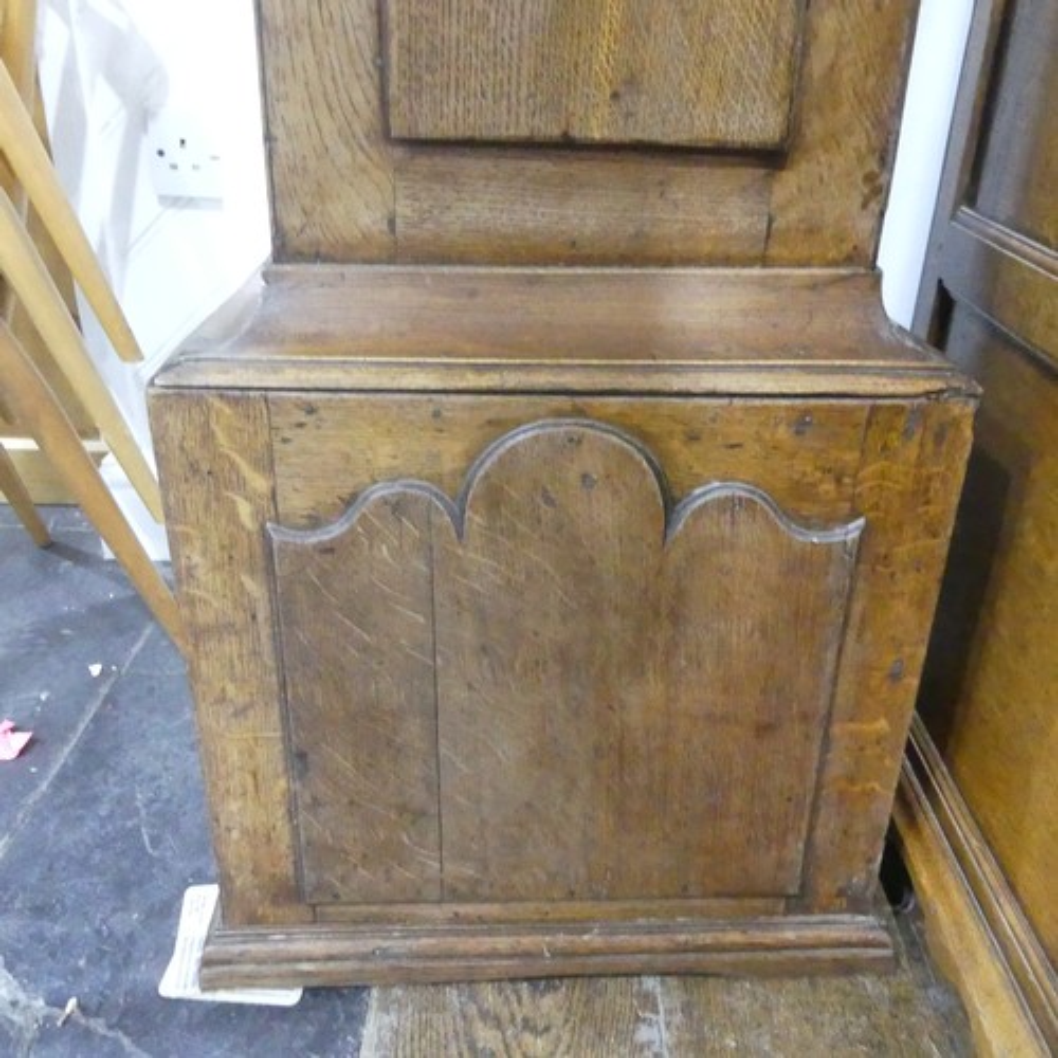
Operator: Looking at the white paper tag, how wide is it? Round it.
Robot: Close to 0.1 m.
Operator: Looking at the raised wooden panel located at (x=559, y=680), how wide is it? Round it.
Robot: Close to 0.4 m.
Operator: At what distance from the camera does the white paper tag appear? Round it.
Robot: About 1.2 m.
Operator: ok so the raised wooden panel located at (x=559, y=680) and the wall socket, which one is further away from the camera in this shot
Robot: That would be the wall socket.
